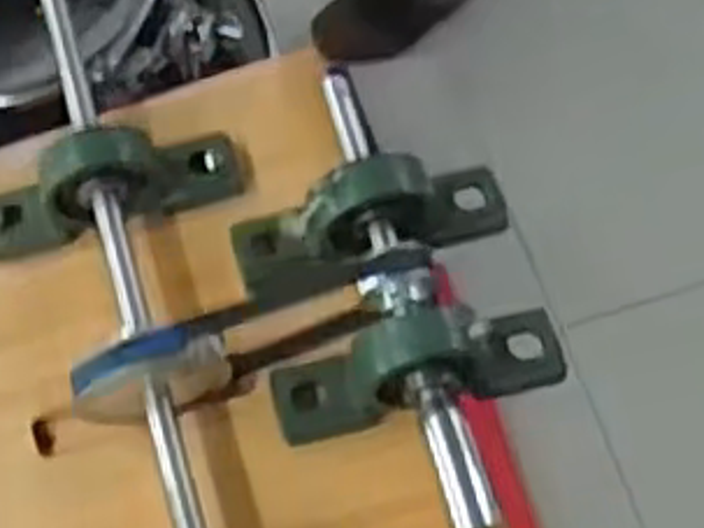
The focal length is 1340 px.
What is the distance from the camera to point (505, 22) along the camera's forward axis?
1621mm

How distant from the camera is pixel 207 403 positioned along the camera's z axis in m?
0.58

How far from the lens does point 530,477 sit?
4.783ft

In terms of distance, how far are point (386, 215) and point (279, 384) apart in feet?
0.28

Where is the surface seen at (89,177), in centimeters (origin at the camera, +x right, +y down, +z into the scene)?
(-11.7, -3.8, 59.0)

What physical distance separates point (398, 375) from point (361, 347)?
19mm

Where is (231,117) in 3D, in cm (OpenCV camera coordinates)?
(-5.8, -7.0, 63.8)

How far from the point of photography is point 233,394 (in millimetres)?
590

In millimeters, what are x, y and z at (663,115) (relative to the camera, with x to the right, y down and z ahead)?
(363, -176, 1604)

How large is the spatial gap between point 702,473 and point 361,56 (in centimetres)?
61.3

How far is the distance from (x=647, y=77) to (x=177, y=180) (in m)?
1.10

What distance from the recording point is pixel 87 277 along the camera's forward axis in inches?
24.57

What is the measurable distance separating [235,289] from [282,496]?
9.4 cm

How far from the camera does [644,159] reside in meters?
1.61

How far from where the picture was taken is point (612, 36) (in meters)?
1.63

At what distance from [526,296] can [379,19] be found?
14.59 inches

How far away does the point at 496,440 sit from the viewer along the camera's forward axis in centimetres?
145.9

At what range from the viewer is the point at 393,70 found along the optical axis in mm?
1651
